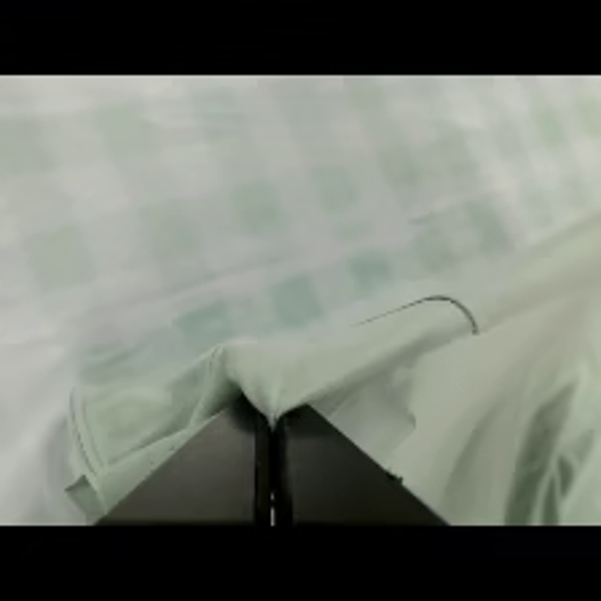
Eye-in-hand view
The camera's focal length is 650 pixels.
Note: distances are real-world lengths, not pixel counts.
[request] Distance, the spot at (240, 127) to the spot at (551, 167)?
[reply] 35.1 centimetres
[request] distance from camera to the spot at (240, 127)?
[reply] 49.3 centimetres
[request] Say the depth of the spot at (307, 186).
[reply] 50.9 centimetres
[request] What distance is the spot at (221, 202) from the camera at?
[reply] 46.9 centimetres
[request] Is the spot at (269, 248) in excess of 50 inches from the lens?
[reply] no
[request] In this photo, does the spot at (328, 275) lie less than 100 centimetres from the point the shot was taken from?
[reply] yes
